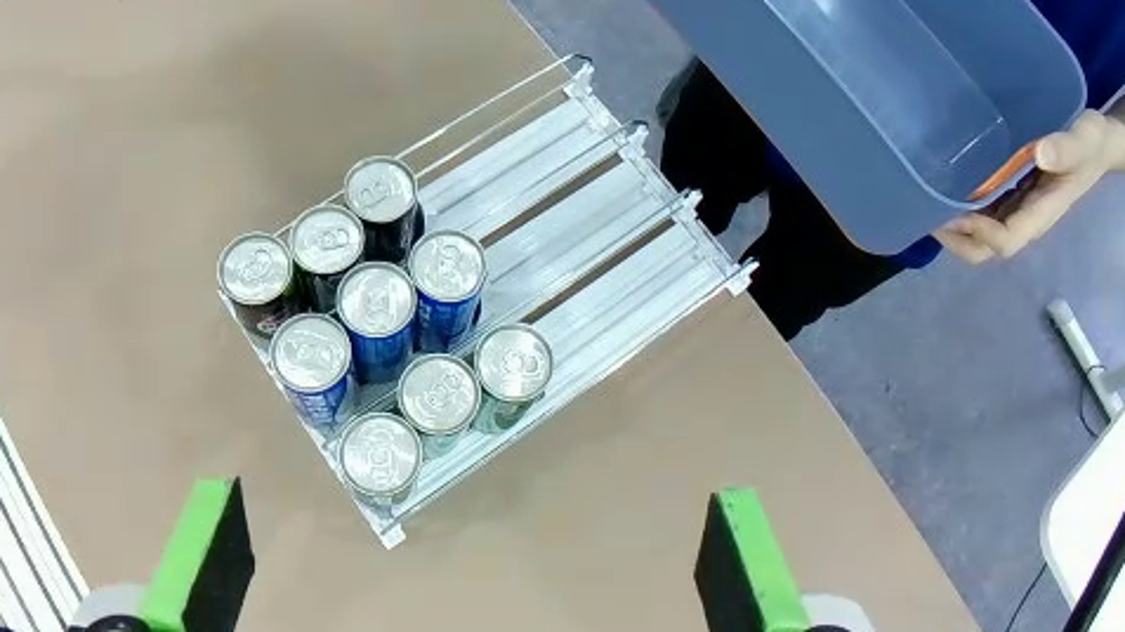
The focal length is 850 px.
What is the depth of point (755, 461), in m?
0.666
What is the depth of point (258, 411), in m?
0.655
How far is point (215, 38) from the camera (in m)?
0.768
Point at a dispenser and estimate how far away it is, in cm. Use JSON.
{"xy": [616, 187], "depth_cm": 73.7}
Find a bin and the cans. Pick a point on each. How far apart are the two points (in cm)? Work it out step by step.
Bin: pixel (864, 34), depth ≈ 55.0 cm
Cans: pixel (380, 317), depth ≈ 54.0 cm
Gap in the image plane ≈ 39.7 cm
Depth gap = 55.0 − 54.0 = 1.0 cm
Straight-line distance = √(gap in the image plane² + depth gap²) = √(39.7² + 1.0²) = 39.7 cm
